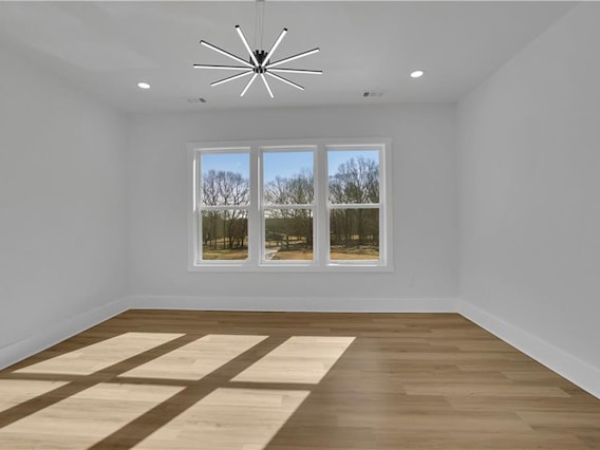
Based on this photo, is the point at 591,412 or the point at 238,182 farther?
the point at 238,182

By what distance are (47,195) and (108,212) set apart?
890 mm

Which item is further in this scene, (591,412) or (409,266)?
(409,266)

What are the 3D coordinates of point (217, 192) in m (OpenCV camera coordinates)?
(-1.19, -0.46, 4.25)

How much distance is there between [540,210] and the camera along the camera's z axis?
2543 millimetres

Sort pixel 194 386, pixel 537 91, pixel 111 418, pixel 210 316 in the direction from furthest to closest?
pixel 210 316
pixel 537 91
pixel 194 386
pixel 111 418

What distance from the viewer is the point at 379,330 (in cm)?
329

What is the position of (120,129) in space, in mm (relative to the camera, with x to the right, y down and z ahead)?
(-2426, -1295, 4008)

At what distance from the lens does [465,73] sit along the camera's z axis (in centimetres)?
313

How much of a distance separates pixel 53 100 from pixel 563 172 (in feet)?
15.2

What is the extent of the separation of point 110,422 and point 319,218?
2986 mm

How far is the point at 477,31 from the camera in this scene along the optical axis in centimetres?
241

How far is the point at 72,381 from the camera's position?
2.20m

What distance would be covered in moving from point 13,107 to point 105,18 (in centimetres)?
120

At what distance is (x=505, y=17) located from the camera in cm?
226

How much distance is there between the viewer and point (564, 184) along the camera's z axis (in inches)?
90.2

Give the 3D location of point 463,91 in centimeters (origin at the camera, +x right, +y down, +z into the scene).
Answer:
(194, -159, 358)

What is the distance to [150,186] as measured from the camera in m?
4.13

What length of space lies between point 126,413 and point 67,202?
237 centimetres

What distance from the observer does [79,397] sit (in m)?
1.99

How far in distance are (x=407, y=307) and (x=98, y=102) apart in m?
4.66

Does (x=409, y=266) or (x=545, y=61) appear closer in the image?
(x=545, y=61)

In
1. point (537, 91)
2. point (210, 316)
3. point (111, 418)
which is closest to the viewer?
point (111, 418)
